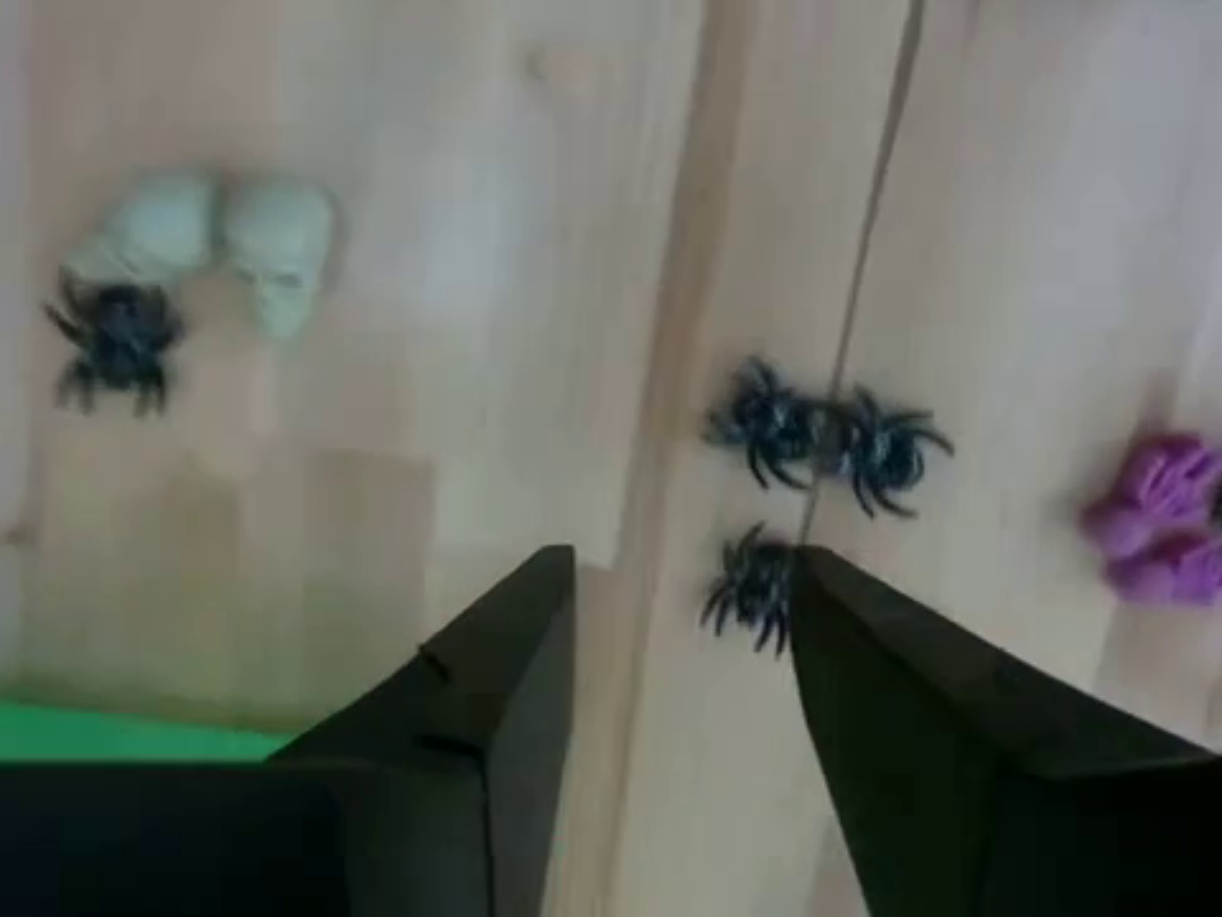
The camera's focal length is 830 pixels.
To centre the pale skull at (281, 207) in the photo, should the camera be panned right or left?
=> Left.
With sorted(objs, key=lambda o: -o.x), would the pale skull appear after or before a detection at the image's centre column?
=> After.
